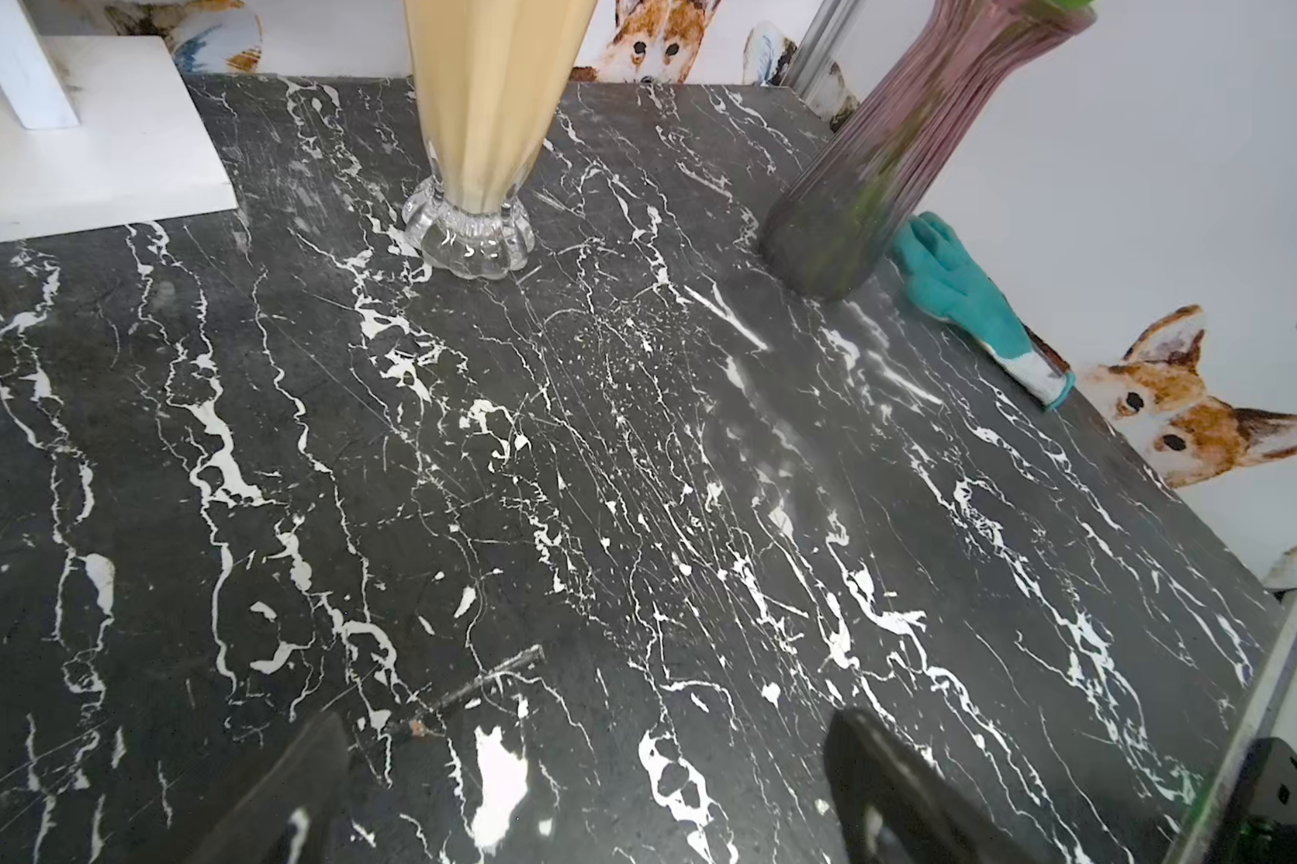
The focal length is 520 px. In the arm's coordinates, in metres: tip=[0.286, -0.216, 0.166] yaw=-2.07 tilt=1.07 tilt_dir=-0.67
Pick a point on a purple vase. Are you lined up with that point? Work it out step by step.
Purple vase: at (831, 223)
Spot straight below the gripper: (479, 776)
Gap right in the picture ≈ 0.230 m
Gap up in the picture ≈ 0.352 m
Picture right, in the arm's axes = (cos(yaw), sin(yaw)) = (cos(-2.07), sin(-2.07)) = (-0.479, -0.878)
Picture up, in the arm's axes = (-sin(yaw), cos(yaw)) = (0.878, -0.479)
Move = gap right × picture right + gap up × picture up = 0.230 × (-0.479, -0.878) + 0.352 × (0.878, -0.479) = (0.199, -0.371) m
Goal = tip + move = (0.286, -0.216) + (0.199, -0.371) = (0.485, -0.587) m
Length of the move = √(0.199² + (-0.371)²) = 0.421 m
Lined up (within 0.02 m)? 0.421 ≥ 0.02, so no
